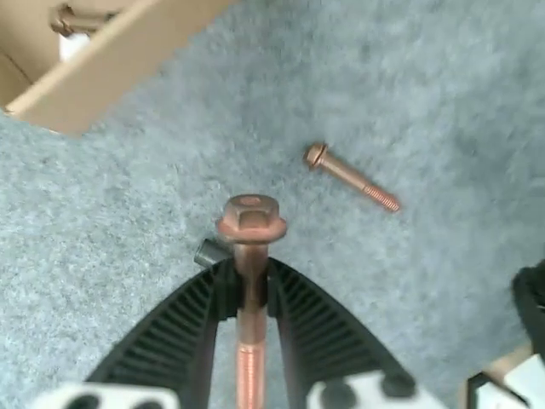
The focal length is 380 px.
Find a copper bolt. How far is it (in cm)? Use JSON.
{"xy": [317, 155], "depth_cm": 25.3}
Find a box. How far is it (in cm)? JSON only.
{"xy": [48, 93], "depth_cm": 19.9}
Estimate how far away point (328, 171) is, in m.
0.260
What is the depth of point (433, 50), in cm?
26.6
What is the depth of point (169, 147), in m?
0.266
